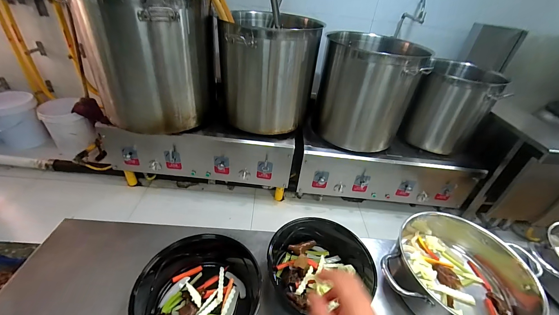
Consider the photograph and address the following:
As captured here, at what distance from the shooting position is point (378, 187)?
73.92 inches

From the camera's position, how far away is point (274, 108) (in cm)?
167.1

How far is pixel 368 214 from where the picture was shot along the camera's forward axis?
1.990 meters

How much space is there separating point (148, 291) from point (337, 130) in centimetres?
148.4

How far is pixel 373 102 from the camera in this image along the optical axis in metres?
1.648

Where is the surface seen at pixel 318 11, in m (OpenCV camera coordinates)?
(0.322, -1.227, 2.120)

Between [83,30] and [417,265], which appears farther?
[83,30]

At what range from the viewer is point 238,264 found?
26.21 inches

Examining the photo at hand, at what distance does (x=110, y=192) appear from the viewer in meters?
2.055

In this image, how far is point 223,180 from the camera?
1.874 meters

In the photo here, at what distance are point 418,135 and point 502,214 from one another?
93.2 cm

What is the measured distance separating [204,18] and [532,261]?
168.6 centimetres

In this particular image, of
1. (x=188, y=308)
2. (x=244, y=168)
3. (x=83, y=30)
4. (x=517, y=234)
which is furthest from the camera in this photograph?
(x=517, y=234)

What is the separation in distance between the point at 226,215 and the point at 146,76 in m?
1.058

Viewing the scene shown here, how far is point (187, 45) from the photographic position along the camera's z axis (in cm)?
147.3

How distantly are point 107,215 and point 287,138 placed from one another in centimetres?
157.6

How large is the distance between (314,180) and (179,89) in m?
1.078

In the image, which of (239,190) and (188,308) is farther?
(239,190)

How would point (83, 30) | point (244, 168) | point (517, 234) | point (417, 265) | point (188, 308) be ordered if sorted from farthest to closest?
point (517, 234) → point (244, 168) → point (83, 30) → point (417, 265) → point (188, 308)

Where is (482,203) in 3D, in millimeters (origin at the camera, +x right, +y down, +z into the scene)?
(1469, 332, 1846)

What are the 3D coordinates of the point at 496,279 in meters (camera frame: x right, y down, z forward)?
(0.556, 0.312, 0.654)

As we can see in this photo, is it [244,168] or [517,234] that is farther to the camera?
[517,234]

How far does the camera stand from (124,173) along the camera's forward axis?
202.9cm
